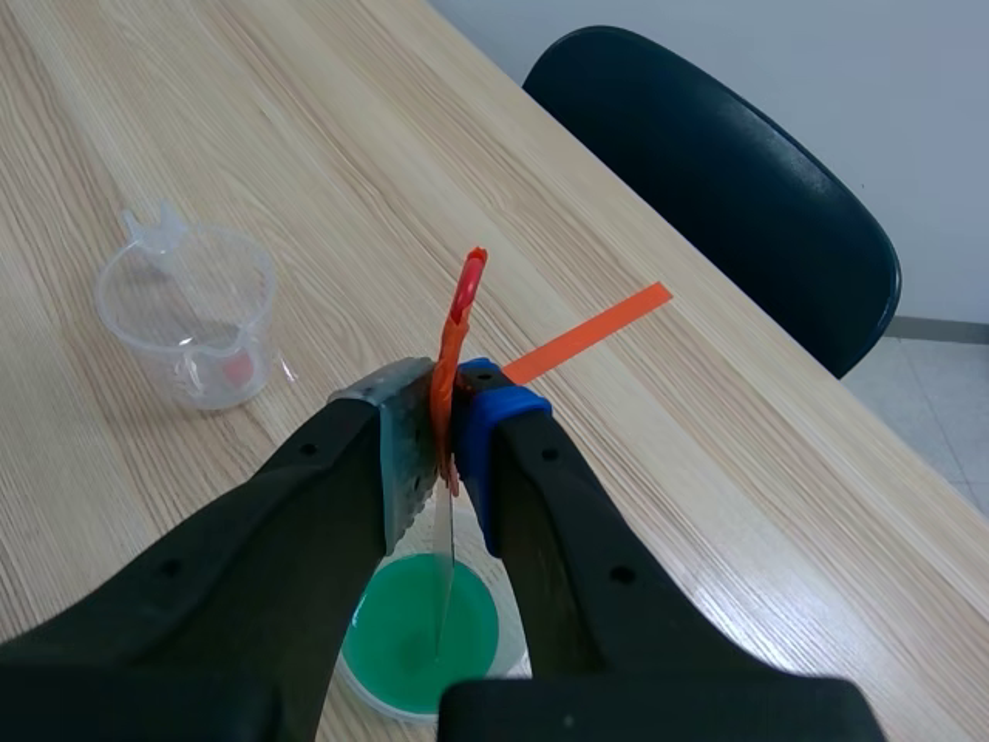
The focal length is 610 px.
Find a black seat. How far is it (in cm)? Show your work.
Position in the image: (727, 176)
Endpoints: (572, 34), (887, 324)
Apparent size = sqrt((887 - 572)**2 + (324 - 34)**2) = 428 px
True size ~ 40.9 cm
Distance = focal length * true size / apparent size = 610 * 40.9 / 428 = 58.3 cm
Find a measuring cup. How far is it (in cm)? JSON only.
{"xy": [187, 294], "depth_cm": 41.8}
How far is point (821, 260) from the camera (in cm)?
52.1
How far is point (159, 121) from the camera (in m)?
0.519
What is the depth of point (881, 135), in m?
1.061
